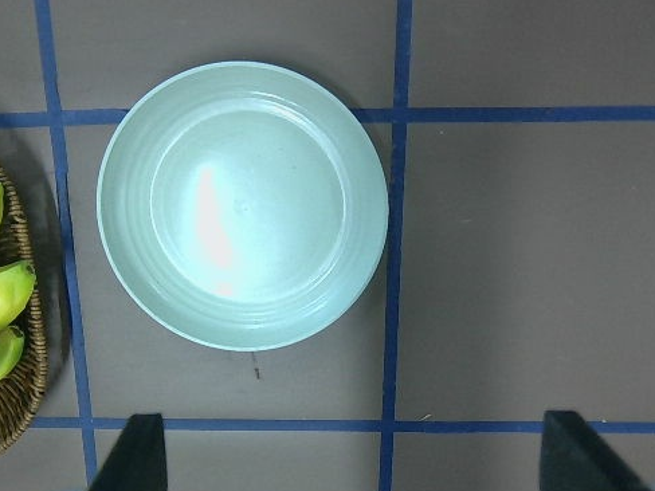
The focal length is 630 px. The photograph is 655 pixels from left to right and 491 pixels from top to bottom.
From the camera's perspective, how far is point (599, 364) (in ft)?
1.571

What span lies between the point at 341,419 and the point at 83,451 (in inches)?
8.31

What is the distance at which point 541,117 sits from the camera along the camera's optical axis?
0.436 m

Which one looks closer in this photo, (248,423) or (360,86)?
(360,86)

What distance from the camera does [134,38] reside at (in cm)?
42.4

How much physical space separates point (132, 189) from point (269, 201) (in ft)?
0.311

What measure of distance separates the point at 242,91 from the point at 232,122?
0.073 feet

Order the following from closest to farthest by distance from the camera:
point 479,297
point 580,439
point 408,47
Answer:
point 580,439 < point 408,47 < point 479,297

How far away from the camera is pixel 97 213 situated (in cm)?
45.1

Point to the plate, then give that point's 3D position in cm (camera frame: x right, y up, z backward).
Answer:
(243, 207), at (-5.9, 2.7, -44.4)

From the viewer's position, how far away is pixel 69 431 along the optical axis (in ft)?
1.614

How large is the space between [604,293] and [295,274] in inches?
8.93

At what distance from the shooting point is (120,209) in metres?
0.431

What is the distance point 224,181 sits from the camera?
1.443 ft

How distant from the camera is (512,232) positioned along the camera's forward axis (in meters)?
0.455

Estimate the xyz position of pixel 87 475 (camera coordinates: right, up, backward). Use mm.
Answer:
(-197, -189, -501)

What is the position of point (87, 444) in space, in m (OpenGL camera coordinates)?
(-0.194, -0.161, -0.494)
